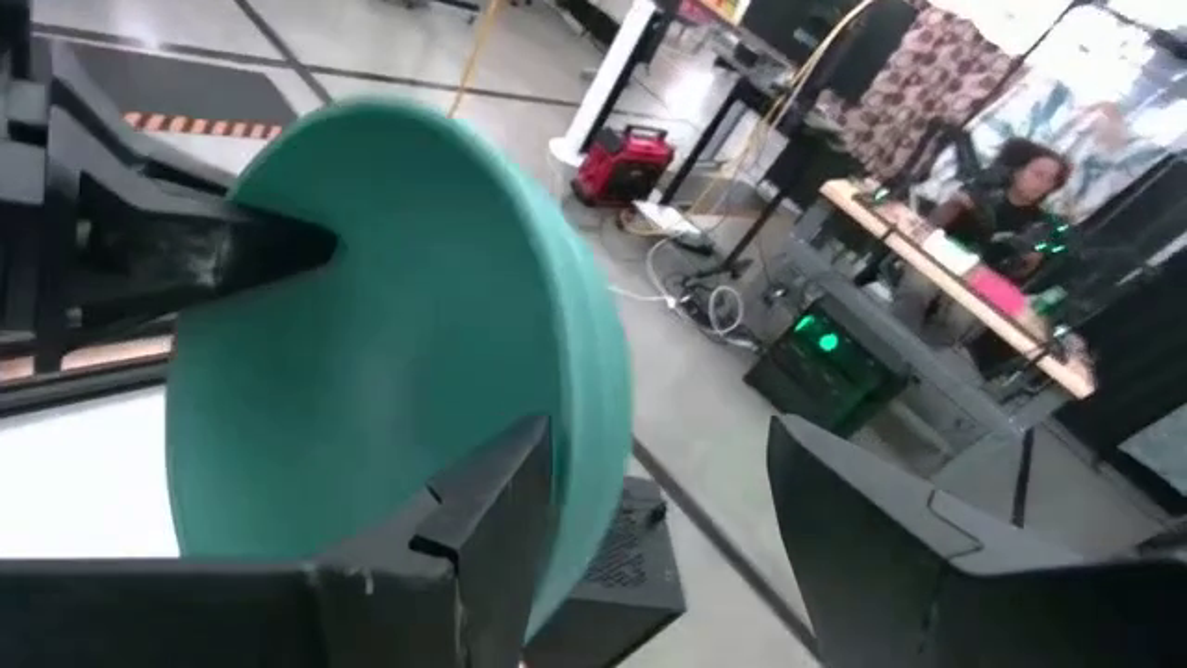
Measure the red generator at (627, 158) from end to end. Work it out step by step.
True span ≈ 42.9 cm
Edge pixels: (604, 205), (643, 127)
Span in pixels = sqrt((643 - 604)^2 + (205 - 127)^2) = 87 px
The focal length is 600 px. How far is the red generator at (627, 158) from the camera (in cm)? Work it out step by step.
Distance from the camera = focal length * true span / span in pixels = 600 * 42.9 / 87 = 295.9 cm
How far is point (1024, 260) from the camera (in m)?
2.38
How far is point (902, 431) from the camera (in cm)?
267.7
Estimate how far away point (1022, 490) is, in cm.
268.9
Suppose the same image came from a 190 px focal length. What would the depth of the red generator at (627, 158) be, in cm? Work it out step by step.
Distance from the camera = focal length * true span / span in pixels = 190 * 42.9 / 87 = 93.7 cm
